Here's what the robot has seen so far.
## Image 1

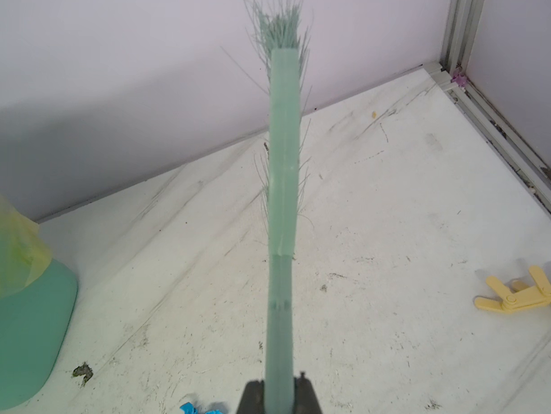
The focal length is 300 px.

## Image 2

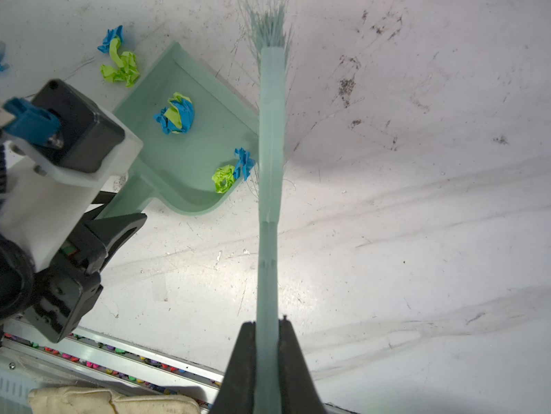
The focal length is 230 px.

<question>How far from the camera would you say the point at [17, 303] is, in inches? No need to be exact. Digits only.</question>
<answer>5</answer>
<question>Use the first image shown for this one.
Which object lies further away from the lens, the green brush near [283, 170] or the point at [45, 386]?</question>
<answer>point at [45, 386]</answer>
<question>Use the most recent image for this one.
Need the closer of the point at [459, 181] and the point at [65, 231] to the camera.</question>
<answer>point at [65, 231]</answer>
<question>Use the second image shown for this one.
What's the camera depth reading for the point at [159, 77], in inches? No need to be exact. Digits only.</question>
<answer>10</answer>
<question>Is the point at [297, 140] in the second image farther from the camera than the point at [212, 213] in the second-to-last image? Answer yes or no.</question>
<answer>No.</answer>
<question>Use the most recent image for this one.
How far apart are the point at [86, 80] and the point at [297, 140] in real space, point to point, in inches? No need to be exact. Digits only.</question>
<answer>11</answer>
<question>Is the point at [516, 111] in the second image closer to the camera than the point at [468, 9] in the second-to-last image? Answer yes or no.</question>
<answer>Yes.</answer>
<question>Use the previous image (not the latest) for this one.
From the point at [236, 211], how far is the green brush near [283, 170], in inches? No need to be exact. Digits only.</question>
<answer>14</answer>
